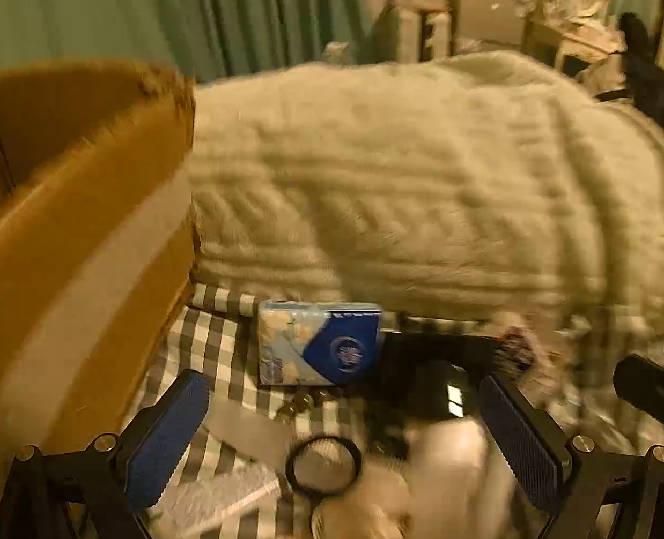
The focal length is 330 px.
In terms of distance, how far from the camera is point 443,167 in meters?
0.170

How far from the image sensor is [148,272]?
0.134m

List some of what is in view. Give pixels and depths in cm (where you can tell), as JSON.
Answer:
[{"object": "black-rimmed magnifying glass", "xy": [324, 465]}, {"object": "grey checked cloth", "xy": [216, 342], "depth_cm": 19.1}, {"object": "thick cream quilt", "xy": [436, 192], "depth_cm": 16.9}, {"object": "open cardboard box", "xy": [61, 213]}, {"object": "black box", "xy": [431, 368], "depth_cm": 17.0}, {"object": "white bottle", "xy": [452, 481], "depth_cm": 13.5}]

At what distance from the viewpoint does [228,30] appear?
150.6 centimetres

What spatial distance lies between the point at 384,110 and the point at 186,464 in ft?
0.755

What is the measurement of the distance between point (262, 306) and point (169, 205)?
0.072 m

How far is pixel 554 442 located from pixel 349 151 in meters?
0.161

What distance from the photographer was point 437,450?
0.145 meters

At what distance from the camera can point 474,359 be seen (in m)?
0.169

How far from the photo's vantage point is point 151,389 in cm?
16.4

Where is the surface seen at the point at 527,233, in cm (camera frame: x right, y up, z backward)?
(11.1, 2.1, -16.4)

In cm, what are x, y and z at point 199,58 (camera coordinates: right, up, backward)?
(-72.1, 113.7, -140.7)

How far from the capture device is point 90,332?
0.317 ft

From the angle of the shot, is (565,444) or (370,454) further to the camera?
(370,454)

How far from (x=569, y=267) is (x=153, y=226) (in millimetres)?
224

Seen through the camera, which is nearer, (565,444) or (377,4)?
(565,444)

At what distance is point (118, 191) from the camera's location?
96 mm

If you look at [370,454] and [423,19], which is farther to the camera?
[423,19]
